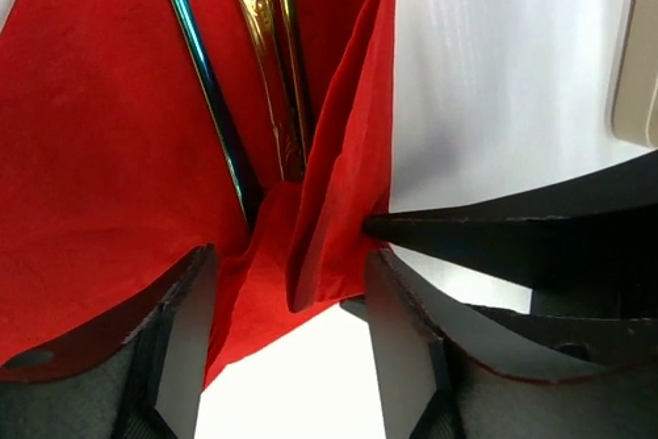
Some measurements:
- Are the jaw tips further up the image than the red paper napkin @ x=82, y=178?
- No.
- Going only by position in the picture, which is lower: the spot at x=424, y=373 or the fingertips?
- The spot at x=424, y=373 is lower in the picture.
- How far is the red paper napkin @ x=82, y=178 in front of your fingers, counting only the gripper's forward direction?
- Roughly 2 centimeters ahead of the tips.
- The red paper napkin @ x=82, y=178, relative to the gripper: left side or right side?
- Left, no doubt.
